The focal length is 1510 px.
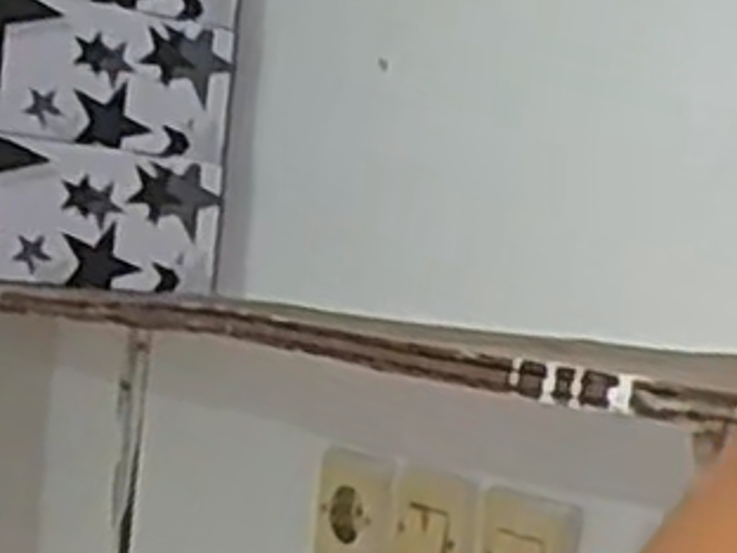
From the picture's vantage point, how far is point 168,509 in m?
1.348

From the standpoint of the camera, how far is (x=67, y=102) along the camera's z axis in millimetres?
1112

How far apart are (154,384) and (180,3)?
0.342 m

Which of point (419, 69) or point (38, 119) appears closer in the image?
point (38, 119)

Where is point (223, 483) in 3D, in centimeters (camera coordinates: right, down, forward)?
(-13.0, 18.5, 136.1)

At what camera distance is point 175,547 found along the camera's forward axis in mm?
1358

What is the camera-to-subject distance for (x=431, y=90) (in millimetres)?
1359

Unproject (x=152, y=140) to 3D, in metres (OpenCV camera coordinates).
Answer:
(-0.163, -0.103, 1.148)

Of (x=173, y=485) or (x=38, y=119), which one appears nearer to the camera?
(x=38, y=119)

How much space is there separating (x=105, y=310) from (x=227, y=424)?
0.759 meters

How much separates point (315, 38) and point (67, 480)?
49.4 cm

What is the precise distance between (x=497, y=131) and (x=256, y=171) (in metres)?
0.282

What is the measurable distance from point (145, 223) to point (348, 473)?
254mm

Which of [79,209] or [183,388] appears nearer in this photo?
[79,209]

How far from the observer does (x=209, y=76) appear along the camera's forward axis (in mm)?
1173

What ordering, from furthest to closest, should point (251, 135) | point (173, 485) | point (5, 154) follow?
1. point (173, 485)
2. point (251, 135)
3. point (5, 154)

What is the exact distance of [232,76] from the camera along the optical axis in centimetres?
119.6

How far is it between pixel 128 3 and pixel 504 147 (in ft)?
1.362

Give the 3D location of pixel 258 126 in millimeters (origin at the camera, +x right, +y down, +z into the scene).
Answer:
(-89, -121, 1225)

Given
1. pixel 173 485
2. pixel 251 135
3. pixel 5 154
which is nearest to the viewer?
pixel 5 154

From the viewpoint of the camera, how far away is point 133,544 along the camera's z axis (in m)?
1.337

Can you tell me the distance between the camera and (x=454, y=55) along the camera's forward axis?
1.376 metres

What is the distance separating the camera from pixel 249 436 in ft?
4.513
